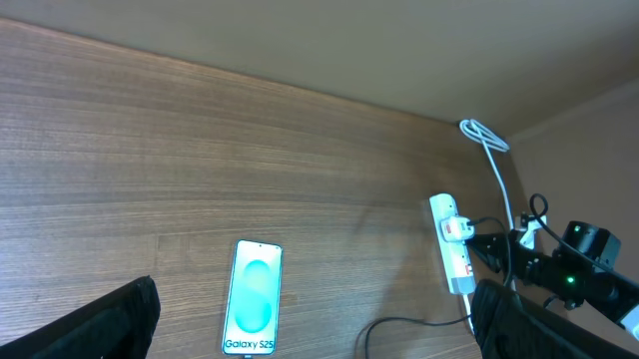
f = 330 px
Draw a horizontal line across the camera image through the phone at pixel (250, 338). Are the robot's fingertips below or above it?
Above.
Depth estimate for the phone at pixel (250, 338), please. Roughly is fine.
42 cm.
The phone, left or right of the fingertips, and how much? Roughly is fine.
Left 9 cm.
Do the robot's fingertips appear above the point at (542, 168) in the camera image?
No.
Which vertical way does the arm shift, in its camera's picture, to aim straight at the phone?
Down.
